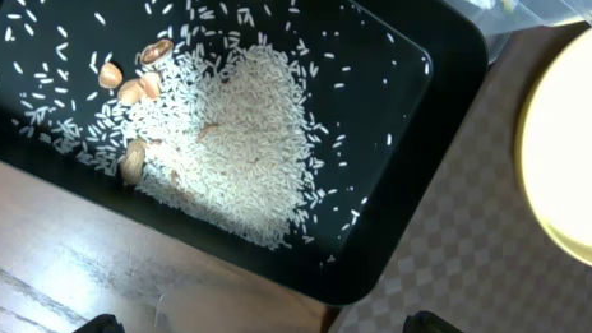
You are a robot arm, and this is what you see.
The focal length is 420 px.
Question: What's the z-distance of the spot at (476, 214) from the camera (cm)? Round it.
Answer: around 32 cm

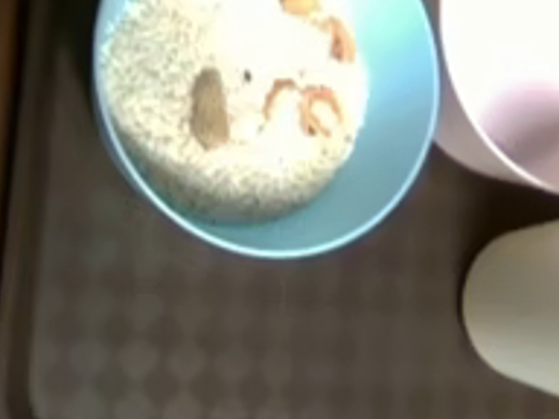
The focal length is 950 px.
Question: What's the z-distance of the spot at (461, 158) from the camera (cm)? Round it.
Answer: around 37 cm

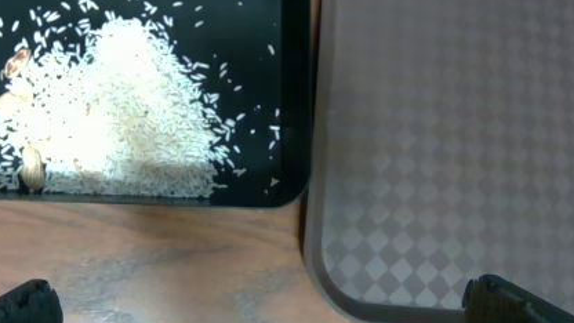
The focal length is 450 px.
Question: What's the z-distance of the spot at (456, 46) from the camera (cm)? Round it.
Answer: around 34 cm

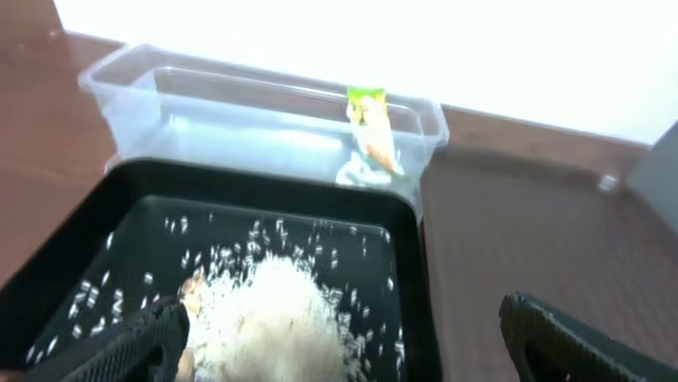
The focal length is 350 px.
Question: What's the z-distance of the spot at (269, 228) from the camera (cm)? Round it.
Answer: around 32 cm

